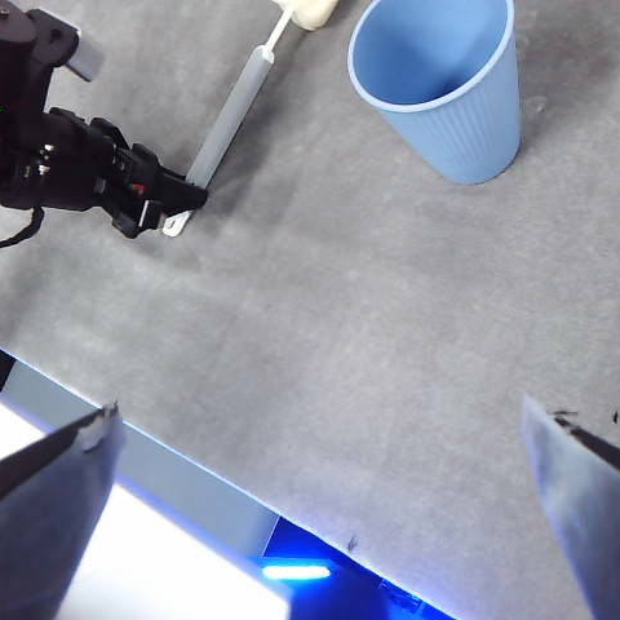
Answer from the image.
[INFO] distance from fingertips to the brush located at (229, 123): 0.380 meters.
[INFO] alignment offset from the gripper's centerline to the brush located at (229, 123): Left 0.078 meters / up 0.042 meters.
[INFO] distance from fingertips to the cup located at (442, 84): 0.290 meters.
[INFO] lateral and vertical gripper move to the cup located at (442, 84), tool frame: Right 0.071 meters / up 0.071 meters.
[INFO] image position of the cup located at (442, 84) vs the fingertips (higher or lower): Higher.
